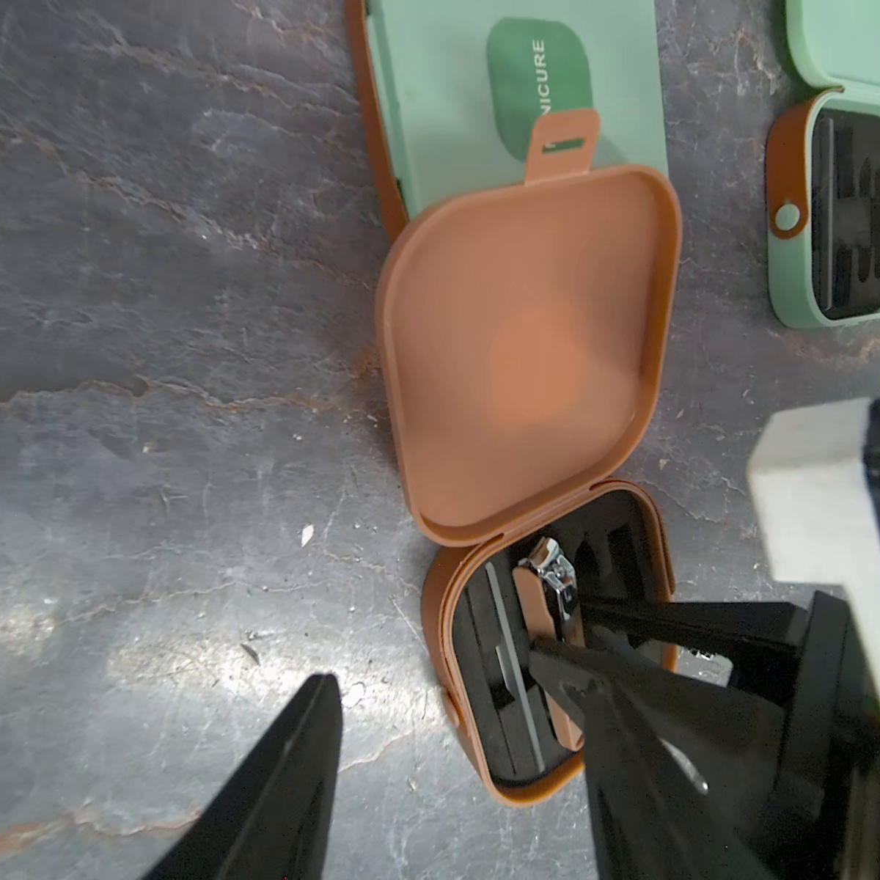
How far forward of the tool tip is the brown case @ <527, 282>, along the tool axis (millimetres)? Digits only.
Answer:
89
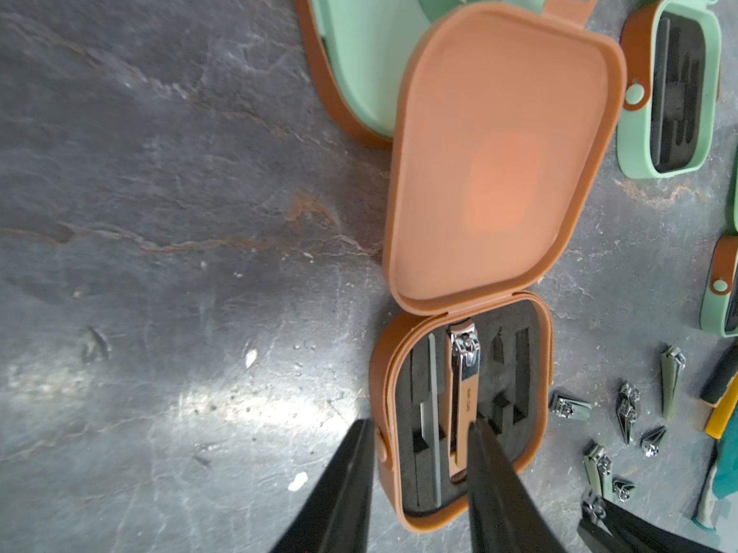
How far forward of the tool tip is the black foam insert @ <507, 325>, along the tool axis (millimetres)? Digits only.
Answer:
79
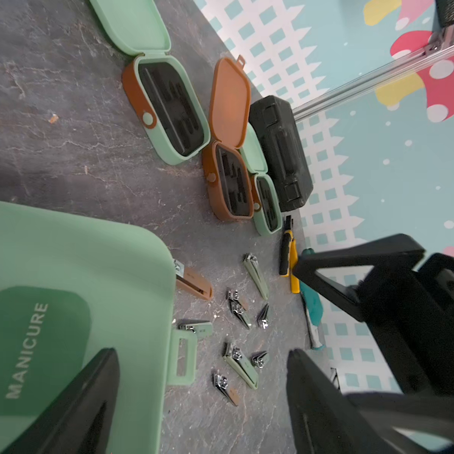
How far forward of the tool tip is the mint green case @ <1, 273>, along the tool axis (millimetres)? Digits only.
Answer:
22
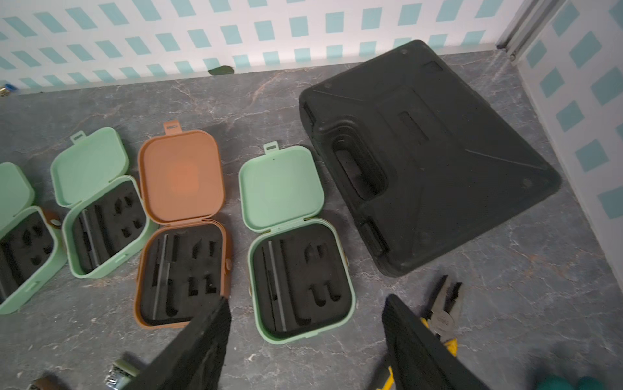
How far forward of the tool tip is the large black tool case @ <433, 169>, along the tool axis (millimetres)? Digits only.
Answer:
147
